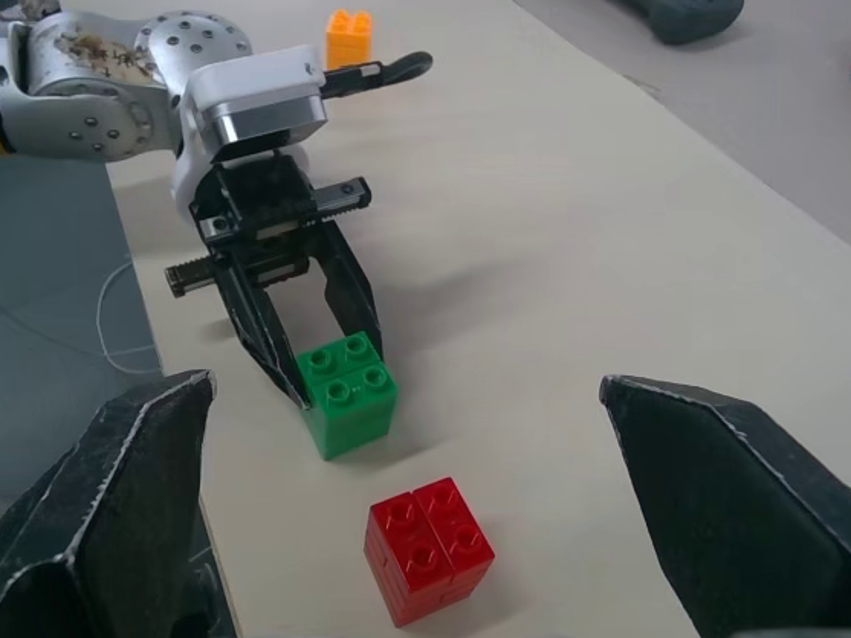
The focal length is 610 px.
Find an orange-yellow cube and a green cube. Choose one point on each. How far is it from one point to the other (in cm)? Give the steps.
Orange-yellow cube: at (349, 31), depth ≈ 42.4 cm
Green cube: at (352, 389), depth ≈ 23.0 cm
Offset in the image plane ≈ 23.3 cm
Depth offset = 42.4 - 23.0 = 19.4 cm
Straight-line distance = √(offset in the image plane² + depth offset²) = √(23.3² + 19.4²) = 30.3 cm
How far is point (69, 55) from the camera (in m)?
0.263
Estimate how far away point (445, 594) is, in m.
0.203
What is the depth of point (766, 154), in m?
0.412
